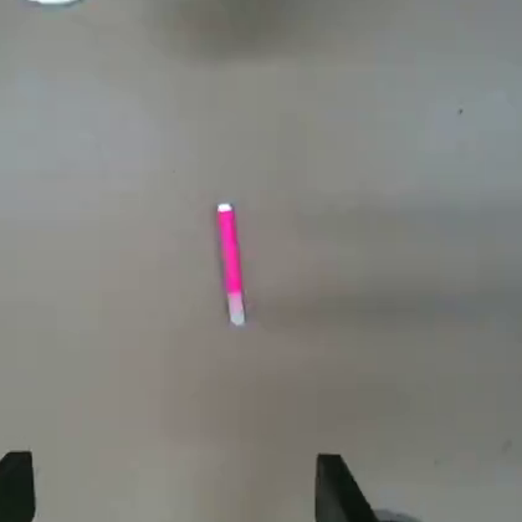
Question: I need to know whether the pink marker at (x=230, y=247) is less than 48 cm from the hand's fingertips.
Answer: Yep.

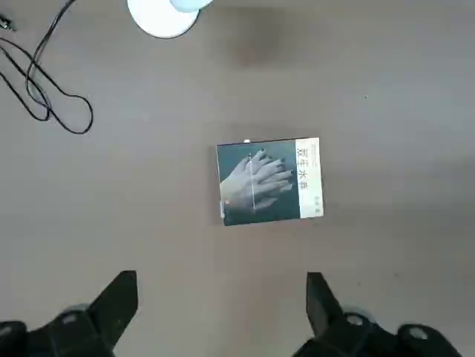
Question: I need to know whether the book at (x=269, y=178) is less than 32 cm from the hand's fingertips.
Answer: Nope.

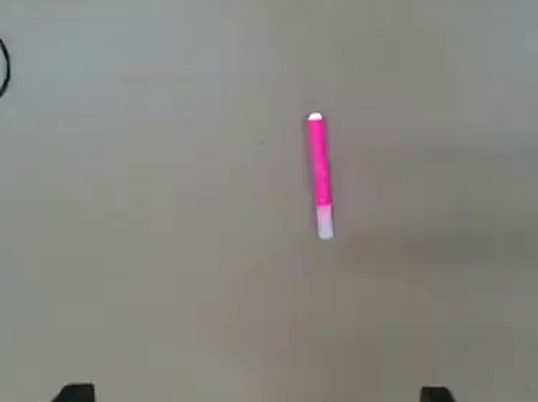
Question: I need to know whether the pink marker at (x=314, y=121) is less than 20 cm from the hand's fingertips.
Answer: Nope.

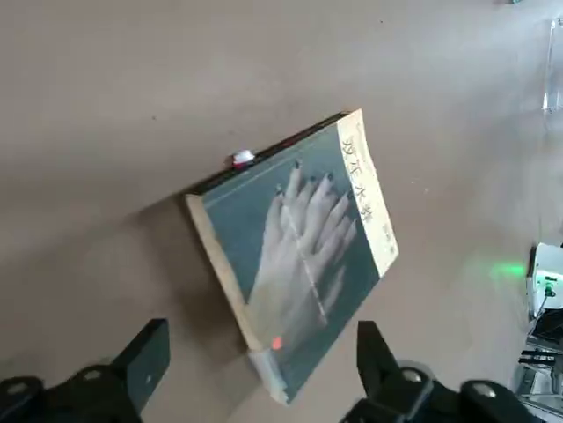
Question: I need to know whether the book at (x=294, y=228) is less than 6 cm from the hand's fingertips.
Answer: Nope.

